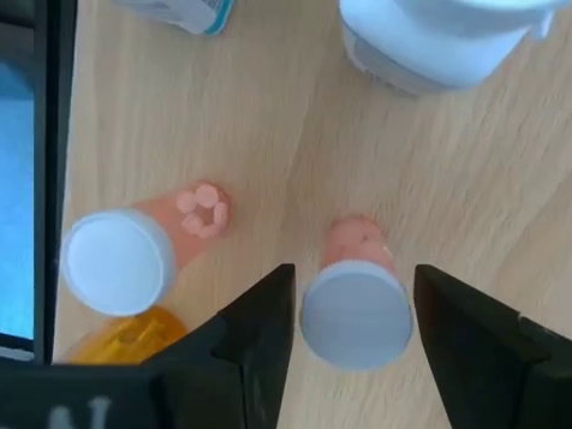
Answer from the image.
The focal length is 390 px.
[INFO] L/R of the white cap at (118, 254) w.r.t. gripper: Left
